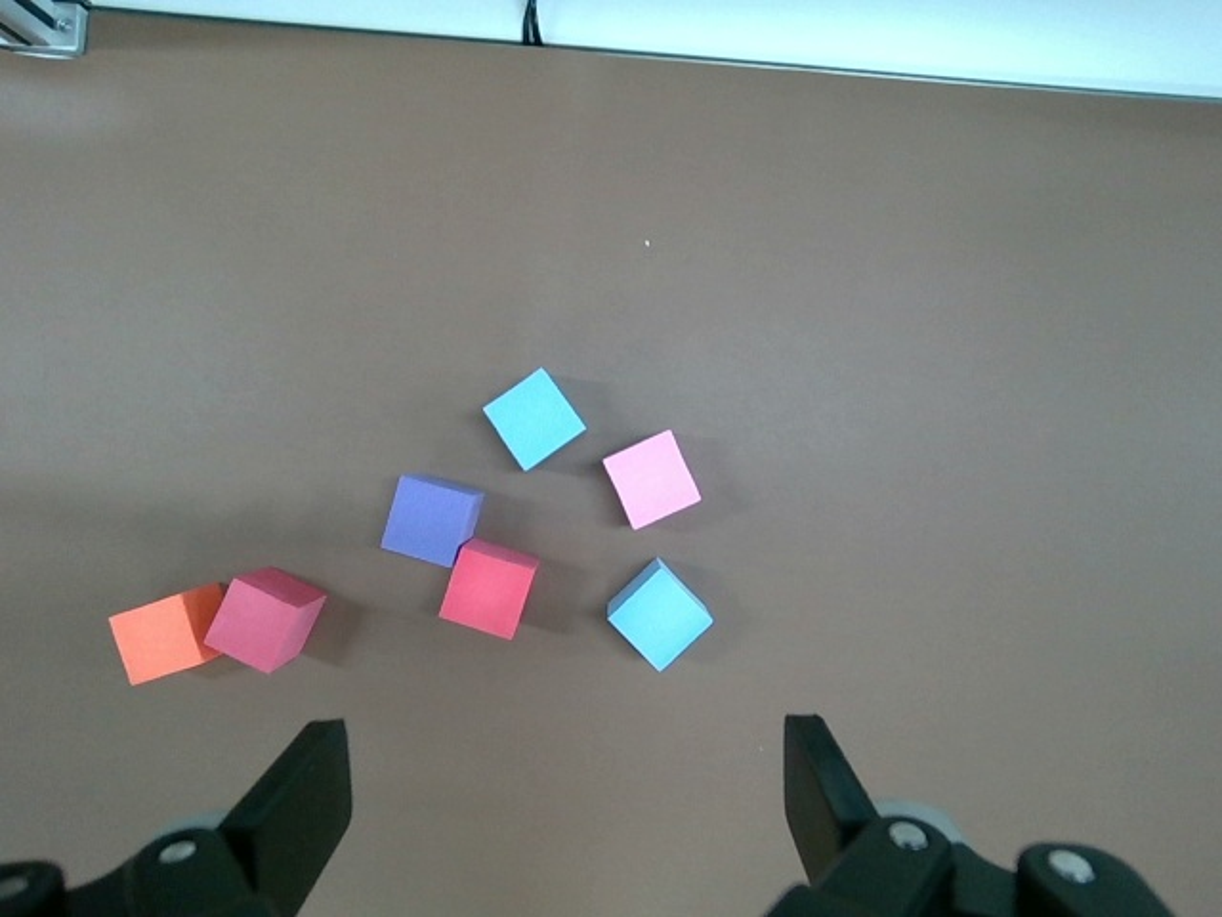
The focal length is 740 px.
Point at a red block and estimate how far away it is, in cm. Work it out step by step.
Pixel: (489, 581)
Opposite edges: (475, 627), (501, 548)
Size in the image = √((501 - 475)² + (627 - 548)²) = 83 px
Real size ≈ 6.6 cm
Distance from the camera = focal length · real size / size in the image = 740 · 6.6 / 83 = 58.8 cm
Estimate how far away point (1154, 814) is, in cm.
63.9
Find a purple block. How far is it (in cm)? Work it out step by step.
Pixel: (434, 514)
Opposite edges: (392, 508), (473, 531)
Size in the image = √((473 - 392)² + (531 - 508)²) = 84 px
Real size ≈ 6.7 cm
Distance from the camera = focal length · real size / size in the image = 740 · 6.7 / 84 = 59.0 cm
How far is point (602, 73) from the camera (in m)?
0.63
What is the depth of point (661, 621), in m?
0.59
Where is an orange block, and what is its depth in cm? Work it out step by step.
Pixel: (159, 635)
Opposite edges: (164, 601), (186, 668)
Size in the image = √((186 - 164)² + (668 - 601)²) = 71 px
Real size ≈ 5.7 cm
Distance from the camera = focal length · real size / size in the image = 740 · 5.7 / 71 = 59.4 cm
